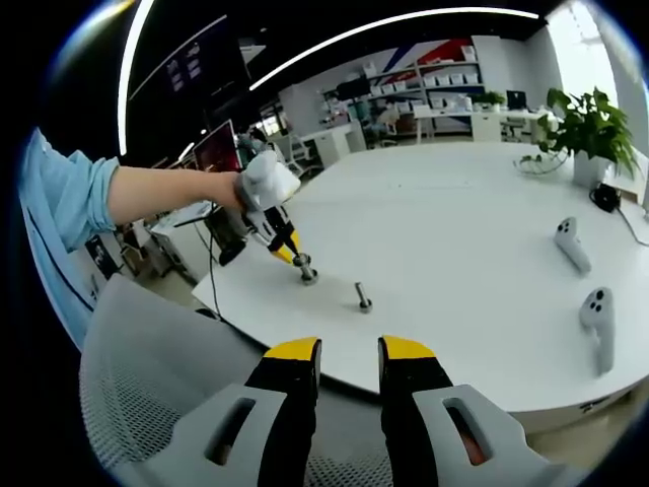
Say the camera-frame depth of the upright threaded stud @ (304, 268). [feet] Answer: 1.3 feet
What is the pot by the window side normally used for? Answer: Holding a plant
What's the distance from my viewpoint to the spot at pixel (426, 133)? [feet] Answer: 14.0 feet
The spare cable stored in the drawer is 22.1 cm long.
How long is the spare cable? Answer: 22.1 cm
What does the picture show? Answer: A person in a light blue sleeve uses a hand-held gripper on small metal parts at a large white table in an office-like room, with another gripper's yellow-tipped jaws in the foreground.
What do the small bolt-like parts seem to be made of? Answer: Metal
